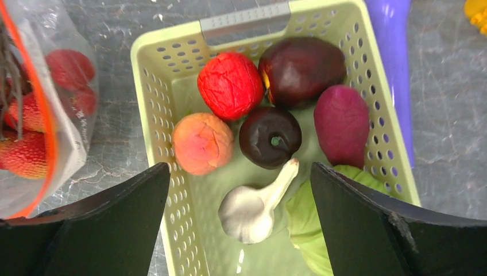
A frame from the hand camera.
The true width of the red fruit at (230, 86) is 2.4 inches.
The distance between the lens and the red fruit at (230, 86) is 9.1 inches.
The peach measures 2.2 inches across.
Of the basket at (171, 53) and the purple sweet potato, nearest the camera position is the purple sweet potato.
